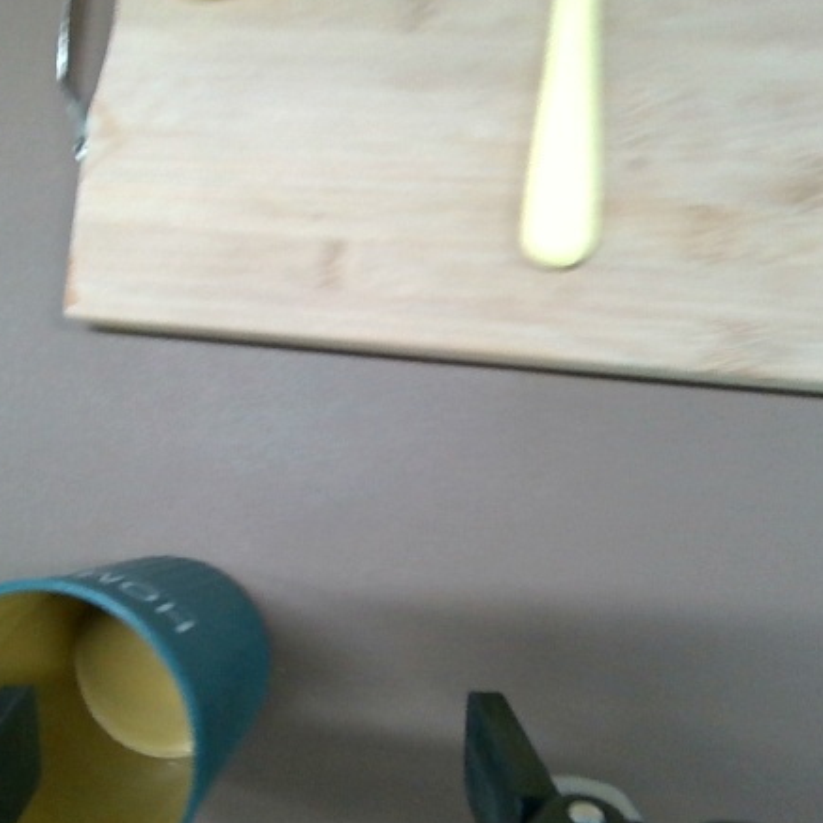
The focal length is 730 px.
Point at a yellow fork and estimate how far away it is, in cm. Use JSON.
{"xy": [565, 138], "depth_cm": 24.1}
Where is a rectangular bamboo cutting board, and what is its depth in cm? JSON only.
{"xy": [360, 196], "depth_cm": 25.9}
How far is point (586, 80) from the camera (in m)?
0.243
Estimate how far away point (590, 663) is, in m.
0.250
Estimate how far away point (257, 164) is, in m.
0.266
